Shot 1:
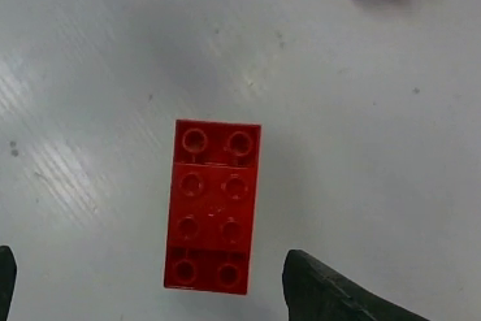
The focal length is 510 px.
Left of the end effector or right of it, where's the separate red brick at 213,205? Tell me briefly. Going by the photo, right.
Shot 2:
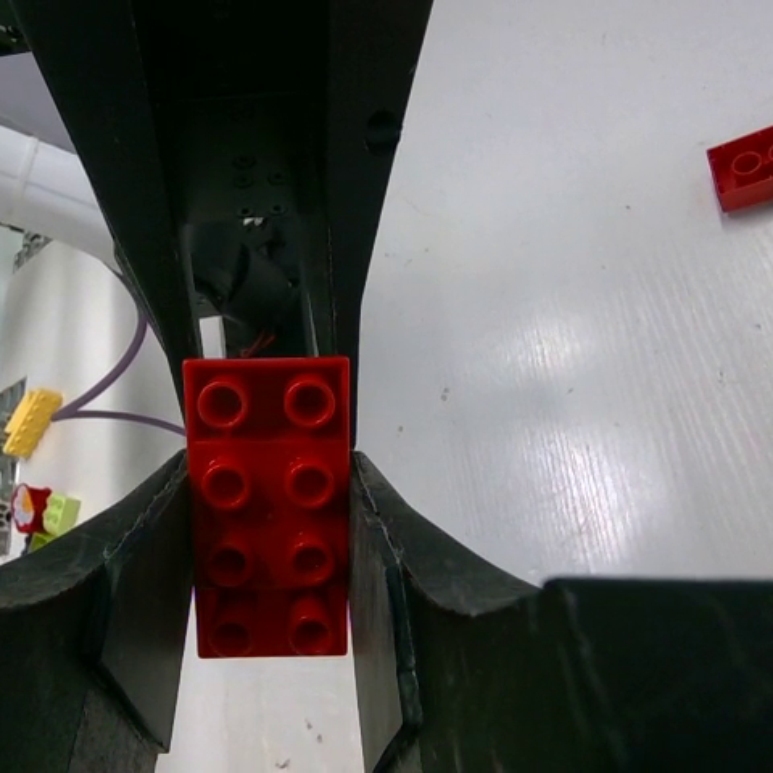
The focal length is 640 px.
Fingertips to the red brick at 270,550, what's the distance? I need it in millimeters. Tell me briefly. About 28 mm from the red brick at 270,550.
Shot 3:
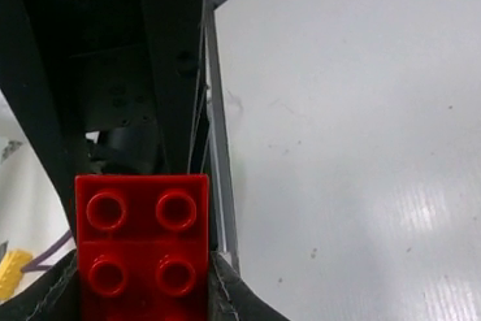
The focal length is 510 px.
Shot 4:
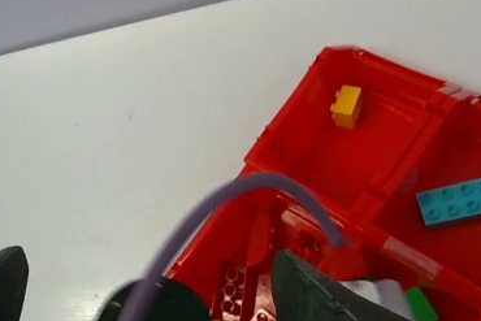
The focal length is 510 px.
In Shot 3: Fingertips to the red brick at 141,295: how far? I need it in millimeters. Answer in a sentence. The fingertips are 26 mm from the red brick at 141,295.
